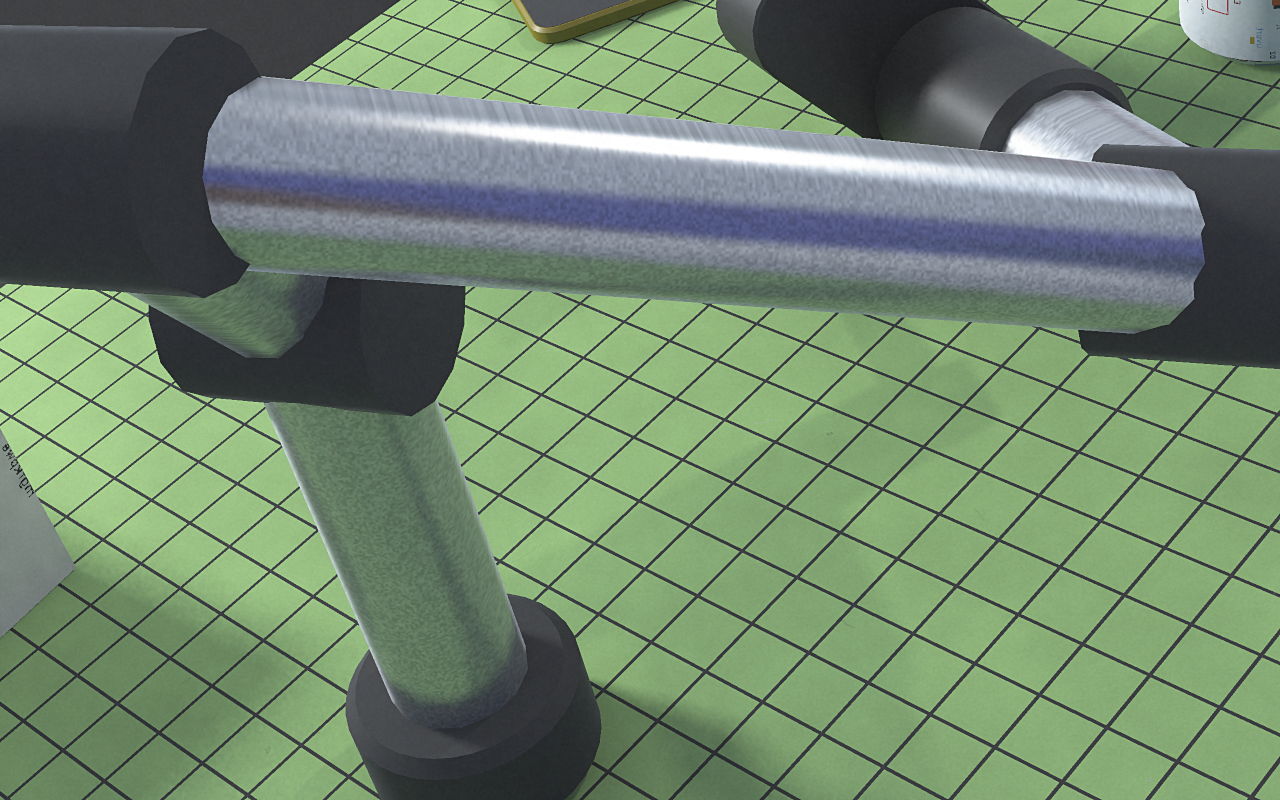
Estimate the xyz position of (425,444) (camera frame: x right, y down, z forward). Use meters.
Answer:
(-0.053, 0.011, 0.525)

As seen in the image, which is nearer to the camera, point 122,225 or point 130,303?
point 122,225

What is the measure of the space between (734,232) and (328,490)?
0.438ft

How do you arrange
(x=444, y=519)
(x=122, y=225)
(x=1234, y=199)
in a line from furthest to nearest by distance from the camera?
(x=444, y=519)
(x=1234, y=199)
(x=122, y=225)

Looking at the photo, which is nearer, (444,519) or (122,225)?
(122,225)

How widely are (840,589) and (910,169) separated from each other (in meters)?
0.200

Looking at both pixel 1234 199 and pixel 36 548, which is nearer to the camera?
pixel 1234 199

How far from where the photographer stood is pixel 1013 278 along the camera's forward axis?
47.7 centimetres

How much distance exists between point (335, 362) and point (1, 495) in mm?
245

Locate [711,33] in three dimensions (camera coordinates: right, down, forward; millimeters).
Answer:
(30, -152, 884)

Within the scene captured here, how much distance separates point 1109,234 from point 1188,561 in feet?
0.552

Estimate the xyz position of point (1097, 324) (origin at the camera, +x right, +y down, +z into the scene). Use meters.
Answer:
(0.107, -0.018, 0.498)

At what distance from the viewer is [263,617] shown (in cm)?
67.9

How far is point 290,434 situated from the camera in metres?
0.515

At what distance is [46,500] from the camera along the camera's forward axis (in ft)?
2.446

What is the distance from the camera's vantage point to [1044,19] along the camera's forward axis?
84.1cm

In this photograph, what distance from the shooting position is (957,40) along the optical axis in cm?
59.5

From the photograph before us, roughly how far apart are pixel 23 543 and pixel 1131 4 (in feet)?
1.527

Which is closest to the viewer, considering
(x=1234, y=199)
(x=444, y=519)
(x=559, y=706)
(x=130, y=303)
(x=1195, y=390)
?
(x=1234, y=199)

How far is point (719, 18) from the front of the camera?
2.039ft

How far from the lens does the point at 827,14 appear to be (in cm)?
60.4

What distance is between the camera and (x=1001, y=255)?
0.474 meters

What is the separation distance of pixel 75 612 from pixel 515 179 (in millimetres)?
330
